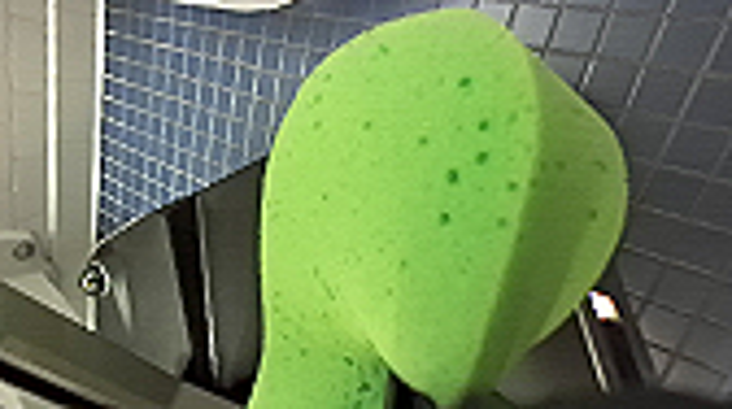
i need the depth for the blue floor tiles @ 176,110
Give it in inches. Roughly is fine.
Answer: Its depth is about 33 in.
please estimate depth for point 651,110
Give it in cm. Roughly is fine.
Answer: Maybe 44 cm.
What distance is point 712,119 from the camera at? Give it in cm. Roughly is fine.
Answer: Roughly 42 cm.
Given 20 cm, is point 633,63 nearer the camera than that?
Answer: No
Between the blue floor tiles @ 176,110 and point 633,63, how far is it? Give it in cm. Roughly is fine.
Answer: 83 cm or so.
